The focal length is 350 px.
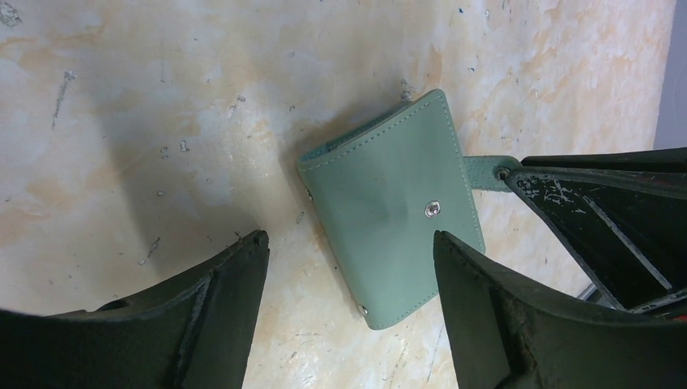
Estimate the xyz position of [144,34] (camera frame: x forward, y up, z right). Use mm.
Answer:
(115, 53, -68)

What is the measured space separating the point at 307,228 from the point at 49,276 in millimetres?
95

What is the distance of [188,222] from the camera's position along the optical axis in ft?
0.441

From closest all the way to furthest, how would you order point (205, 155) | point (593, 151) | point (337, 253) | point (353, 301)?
point (205, 155) < point (337, 253) < point (353, 301) < point (593, 151)

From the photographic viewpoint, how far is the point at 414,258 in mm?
180

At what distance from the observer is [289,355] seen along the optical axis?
6.92 inches

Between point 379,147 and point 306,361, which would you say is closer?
point 379,147

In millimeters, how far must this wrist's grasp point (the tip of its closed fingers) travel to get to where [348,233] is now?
11

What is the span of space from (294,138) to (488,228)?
0.574 ft

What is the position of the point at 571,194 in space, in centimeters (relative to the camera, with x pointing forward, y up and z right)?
(16.2, 0.0, 10.4)

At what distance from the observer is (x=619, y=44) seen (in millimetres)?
340

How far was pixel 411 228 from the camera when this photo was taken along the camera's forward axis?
17.2cm

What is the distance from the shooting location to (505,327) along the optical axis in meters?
0.080

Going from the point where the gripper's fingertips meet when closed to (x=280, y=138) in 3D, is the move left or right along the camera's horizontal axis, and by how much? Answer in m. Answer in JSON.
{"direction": "left", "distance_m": 0.029}

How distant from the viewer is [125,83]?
11.4 centimetres

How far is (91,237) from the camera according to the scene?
11.7 cm

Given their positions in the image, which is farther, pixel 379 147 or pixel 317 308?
pixel 317 308

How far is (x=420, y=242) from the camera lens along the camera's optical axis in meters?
0.178

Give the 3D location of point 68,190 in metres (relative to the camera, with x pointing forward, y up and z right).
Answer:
(0.111, 0.001, -0.090)

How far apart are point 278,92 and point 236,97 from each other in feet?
0.059

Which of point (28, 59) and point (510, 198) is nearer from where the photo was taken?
point (28, 59)

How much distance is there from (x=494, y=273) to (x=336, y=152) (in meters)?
0.076

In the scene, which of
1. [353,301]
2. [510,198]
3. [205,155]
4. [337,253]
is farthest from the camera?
[510,198]

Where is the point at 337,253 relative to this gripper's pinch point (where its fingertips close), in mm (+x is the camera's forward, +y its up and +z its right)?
(19, -9, -6)

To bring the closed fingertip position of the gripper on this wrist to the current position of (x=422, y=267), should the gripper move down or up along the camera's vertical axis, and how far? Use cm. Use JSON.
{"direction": "down", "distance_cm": 1.9}

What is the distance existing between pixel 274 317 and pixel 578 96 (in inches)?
12.34
